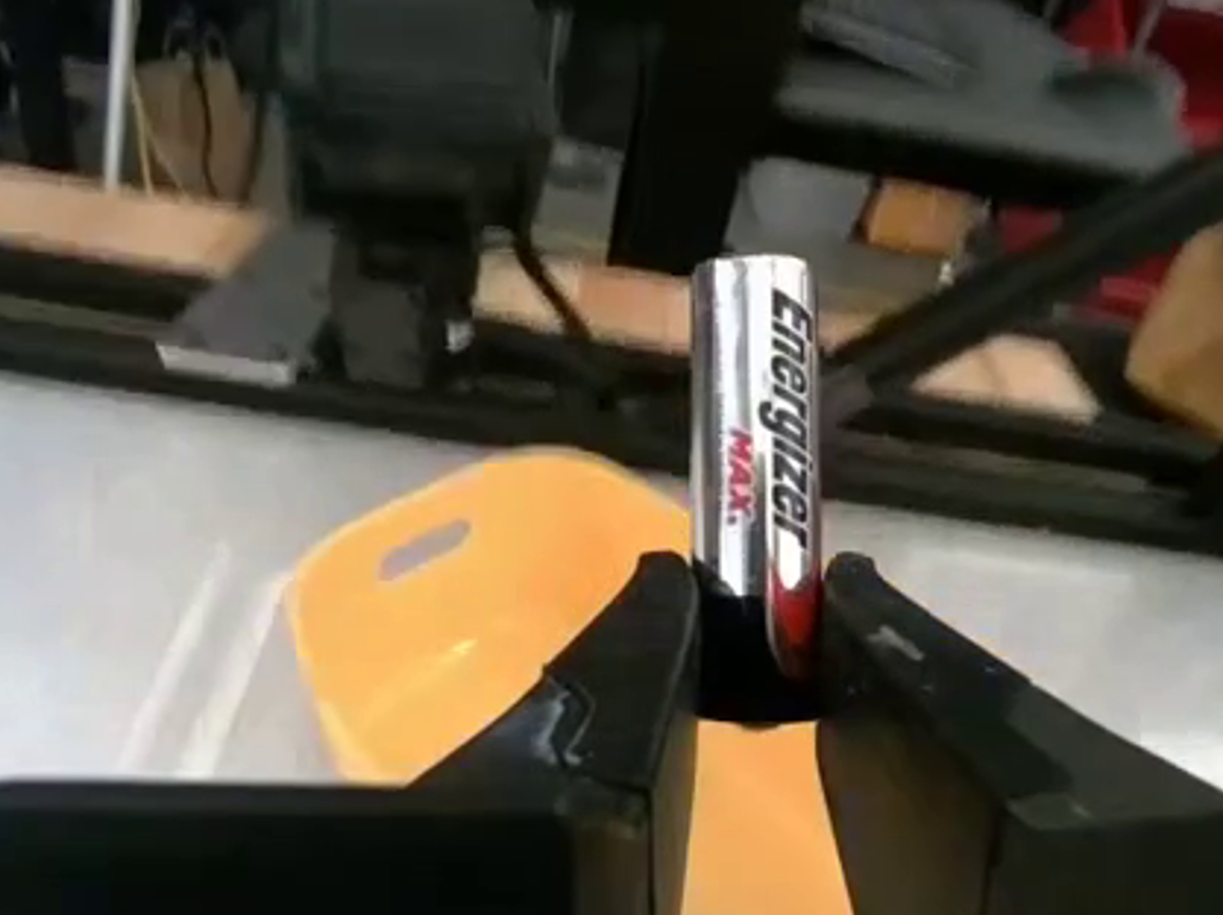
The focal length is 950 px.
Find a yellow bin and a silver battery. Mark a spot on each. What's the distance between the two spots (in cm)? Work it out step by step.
Yellow bin: at (444, 593), depth ≈ 26.6 cm
Silver battery: at (752, 291), depth ≈ 10.3 cm
Gap across the image ≈ 8.8 cm
Depth gap = 26.6 − 10.3 = 16.3 cm
Distance = √(gap across the image² + depth gap²) = √(8.8² + 16.3²) = 18.5 cm
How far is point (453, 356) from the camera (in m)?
0.365
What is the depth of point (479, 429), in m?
0.363
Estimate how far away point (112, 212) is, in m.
0.465
